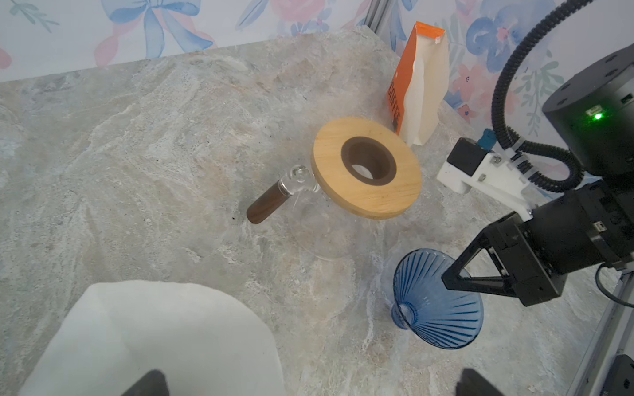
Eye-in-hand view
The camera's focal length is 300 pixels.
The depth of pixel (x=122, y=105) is 418 mm.
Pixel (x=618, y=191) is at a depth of 210 mm.
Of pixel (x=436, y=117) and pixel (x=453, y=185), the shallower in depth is pixel (x=453, y=185).
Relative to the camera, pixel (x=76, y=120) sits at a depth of 385 mm.
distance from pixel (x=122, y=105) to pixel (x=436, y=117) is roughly 487 mm
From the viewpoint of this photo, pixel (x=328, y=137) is 317 mm away.
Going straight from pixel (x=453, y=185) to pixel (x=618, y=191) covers 119 mm.
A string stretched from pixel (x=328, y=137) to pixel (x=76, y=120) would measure 332 mm.
